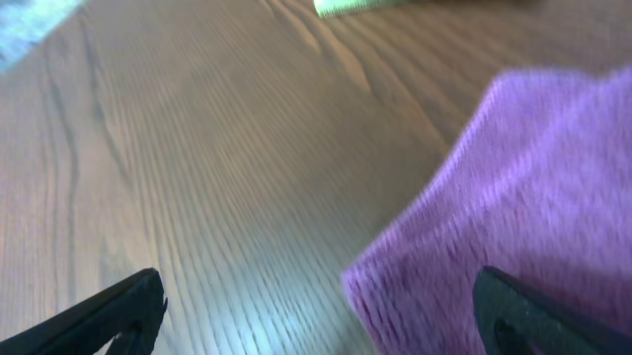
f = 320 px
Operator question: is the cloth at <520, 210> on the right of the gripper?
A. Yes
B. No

A

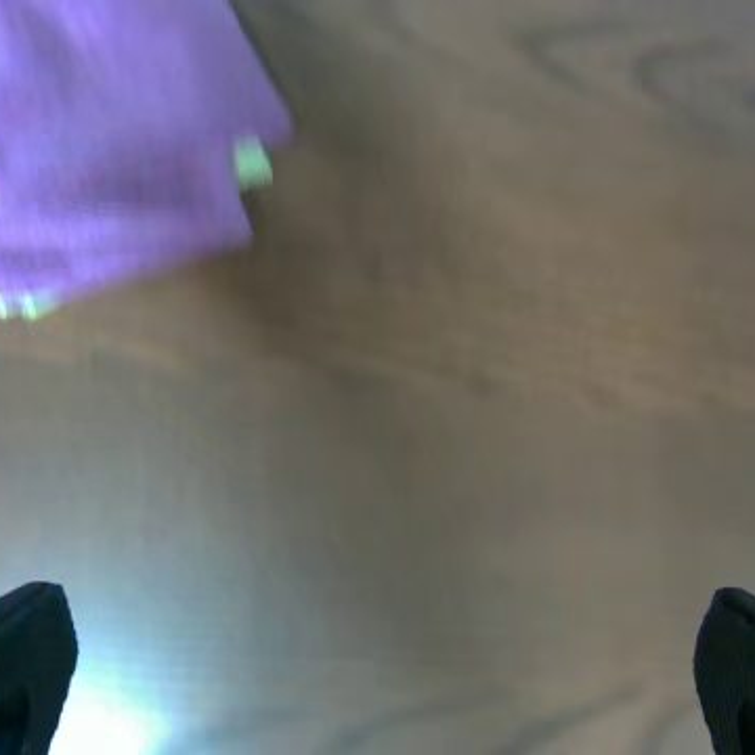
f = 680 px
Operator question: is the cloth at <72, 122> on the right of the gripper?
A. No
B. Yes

A

